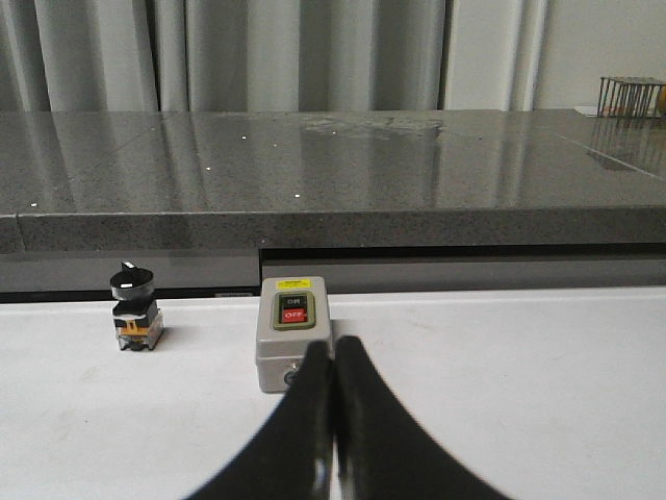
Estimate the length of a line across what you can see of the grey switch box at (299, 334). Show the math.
True size: about 5.6 cm
Edge pixels: (257, 334), (331, 334)
Apparent size = 331 - 257 = 74 px
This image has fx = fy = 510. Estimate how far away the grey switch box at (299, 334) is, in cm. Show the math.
Depth = focal length * true size / apparent size = 510 * 5.6 / 74 = 38.6 cm
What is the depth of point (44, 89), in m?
1.070
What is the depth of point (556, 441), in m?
0.355
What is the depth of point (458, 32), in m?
1.061
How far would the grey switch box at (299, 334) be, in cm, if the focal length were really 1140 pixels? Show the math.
Depth = focal length * true size / apparent size = 1140 * 5.6 / 74 = 86.3 cm
